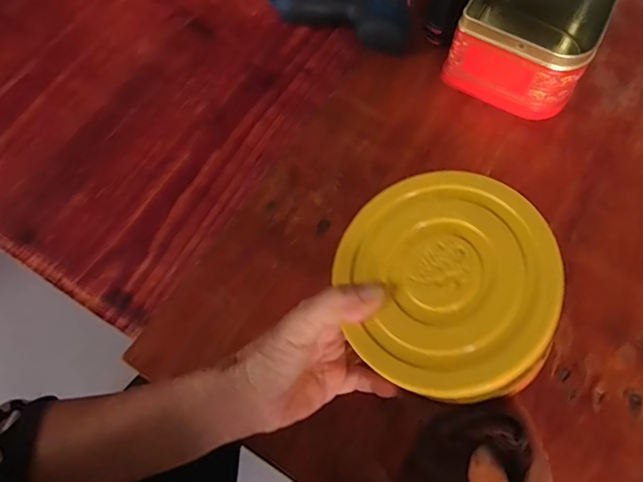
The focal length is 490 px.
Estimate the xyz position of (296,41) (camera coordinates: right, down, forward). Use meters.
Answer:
(-0.028, -0.232, 0.553)

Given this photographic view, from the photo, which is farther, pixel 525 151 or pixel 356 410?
pixel 525 151

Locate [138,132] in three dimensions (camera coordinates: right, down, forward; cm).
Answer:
(-18.6, -11.4, 52.3)

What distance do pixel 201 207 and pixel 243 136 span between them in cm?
8.7

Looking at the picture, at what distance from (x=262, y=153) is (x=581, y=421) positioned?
0.38 metres

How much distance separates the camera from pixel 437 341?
0.28 m

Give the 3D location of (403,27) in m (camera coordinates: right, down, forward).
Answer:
(0.093, -0.243, 0.527)

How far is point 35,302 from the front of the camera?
1.17 metres

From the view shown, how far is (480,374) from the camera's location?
271 millimetres

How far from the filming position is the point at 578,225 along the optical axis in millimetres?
464

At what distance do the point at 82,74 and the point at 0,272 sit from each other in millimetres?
713

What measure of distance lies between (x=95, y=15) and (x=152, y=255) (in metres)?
0.31

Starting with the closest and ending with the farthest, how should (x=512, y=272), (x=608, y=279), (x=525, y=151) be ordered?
(x=512, y=272) → (x=608, y=279) → (x=525, y=151)

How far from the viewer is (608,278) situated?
1.457ft

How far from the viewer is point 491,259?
288mm

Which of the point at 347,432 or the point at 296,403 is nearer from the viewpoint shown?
the point at 296,403

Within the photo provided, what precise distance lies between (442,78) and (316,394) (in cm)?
35.4

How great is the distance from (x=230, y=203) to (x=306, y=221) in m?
0.08

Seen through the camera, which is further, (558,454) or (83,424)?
(558,454)

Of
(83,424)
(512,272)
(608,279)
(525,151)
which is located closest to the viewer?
(512,272)

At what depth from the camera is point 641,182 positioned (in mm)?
468

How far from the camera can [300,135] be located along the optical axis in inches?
20.05

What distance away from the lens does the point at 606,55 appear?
525mm
